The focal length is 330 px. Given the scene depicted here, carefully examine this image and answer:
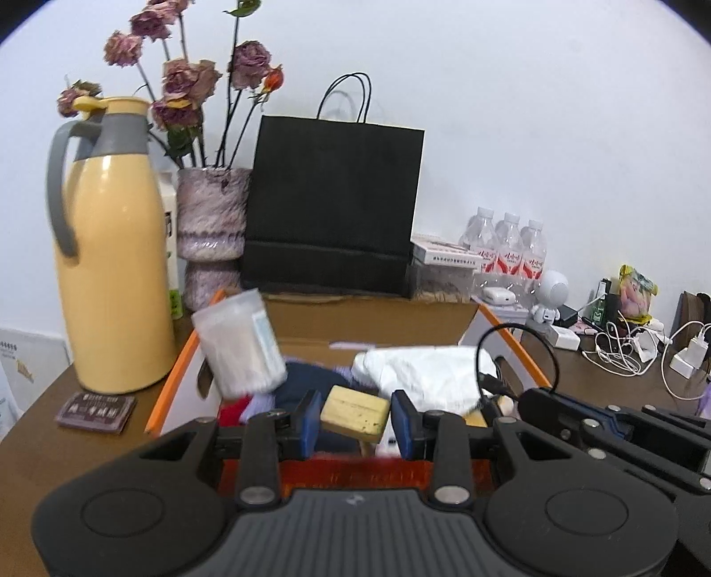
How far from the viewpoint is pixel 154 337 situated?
31.3 cm

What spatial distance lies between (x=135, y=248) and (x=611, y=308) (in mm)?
936

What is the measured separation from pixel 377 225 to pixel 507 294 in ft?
0.857

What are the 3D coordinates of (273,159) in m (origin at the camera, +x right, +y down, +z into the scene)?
(-0.123, -0.241, 0.438)

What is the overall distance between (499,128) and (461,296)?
0.356 metres

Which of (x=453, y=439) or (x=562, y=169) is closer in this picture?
(x=453, y=439)

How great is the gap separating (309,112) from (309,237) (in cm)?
24.4

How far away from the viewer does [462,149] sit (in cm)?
54.2

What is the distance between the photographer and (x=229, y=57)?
1.400 ft

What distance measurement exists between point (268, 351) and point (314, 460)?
11.3 cm

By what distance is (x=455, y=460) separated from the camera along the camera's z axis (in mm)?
74

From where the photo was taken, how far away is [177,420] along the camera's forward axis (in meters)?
0.207

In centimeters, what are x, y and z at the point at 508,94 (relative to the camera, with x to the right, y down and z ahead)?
(30.7, -45.6, 49.5)

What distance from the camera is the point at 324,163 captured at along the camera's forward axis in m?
0.447

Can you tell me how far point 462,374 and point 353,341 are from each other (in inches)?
7.09

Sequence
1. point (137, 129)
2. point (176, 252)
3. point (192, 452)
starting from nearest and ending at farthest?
point (192, 452) → point (137, 129) → point (176, 252)

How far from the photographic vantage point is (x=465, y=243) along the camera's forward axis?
599mm

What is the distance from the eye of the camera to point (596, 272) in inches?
26.14

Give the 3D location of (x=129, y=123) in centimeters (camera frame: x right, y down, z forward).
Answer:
(-22.6, -19.7, 22.5)

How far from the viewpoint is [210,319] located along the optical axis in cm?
25.8

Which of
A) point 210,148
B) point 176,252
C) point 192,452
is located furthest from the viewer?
point 210,148

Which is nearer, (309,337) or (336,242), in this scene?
(309,337)

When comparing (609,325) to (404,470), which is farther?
(609,325)
